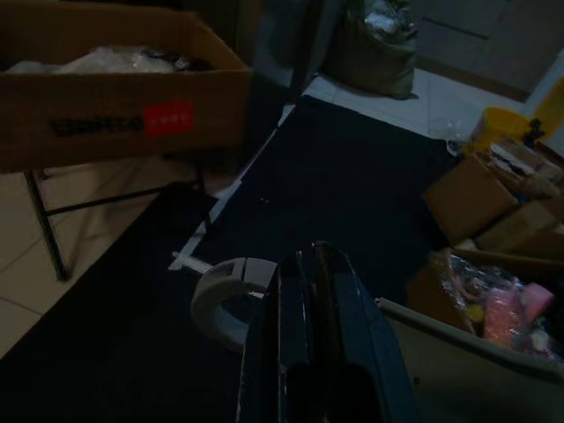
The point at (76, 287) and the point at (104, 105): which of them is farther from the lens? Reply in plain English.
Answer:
Out of the point at (76, 287) and the point at (104, 105), the one further from the camera is the point at (76, 287).
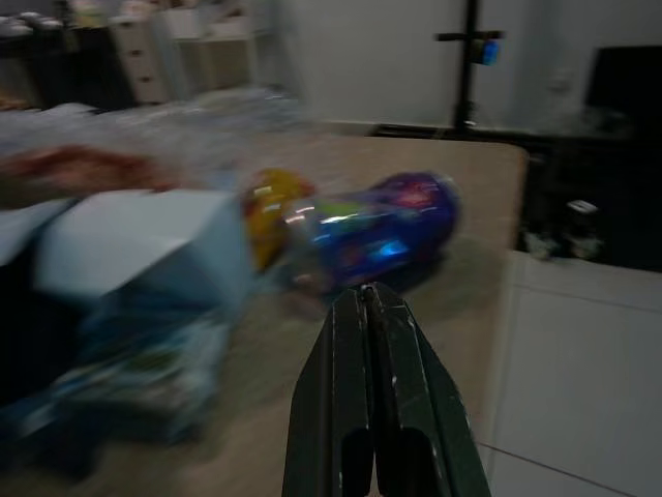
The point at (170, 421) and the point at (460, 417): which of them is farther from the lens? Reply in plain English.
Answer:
Out of the point at (170, 421) and the point at (460, 417), the one further from the camera is the point at (170, 421).
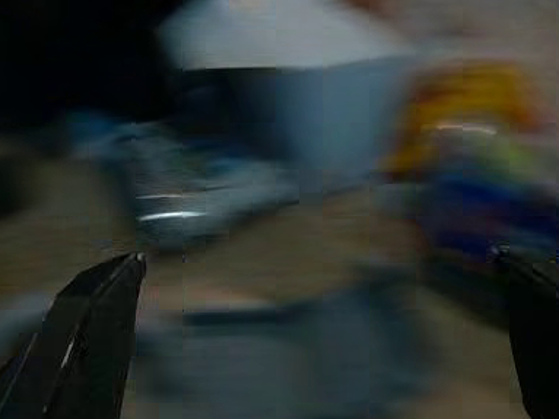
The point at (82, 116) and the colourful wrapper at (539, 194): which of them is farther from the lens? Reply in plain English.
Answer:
Out of the point at (82, 116) and the colourful wrapper at (539, 194), the one further from the camera is the point at (82, 116).
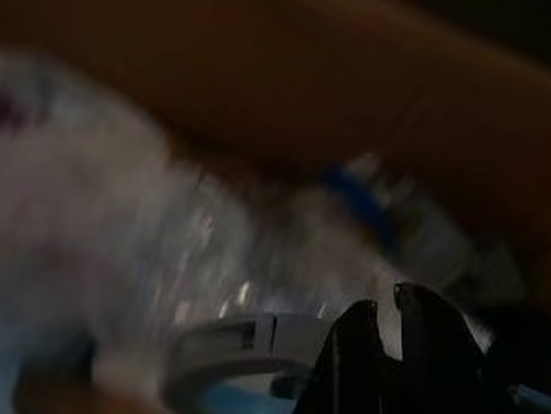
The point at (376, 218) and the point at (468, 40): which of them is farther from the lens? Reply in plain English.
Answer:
Out of the point at (376, 218) and the point at (468, 40), the one further from the camera is the point at (376, 218).
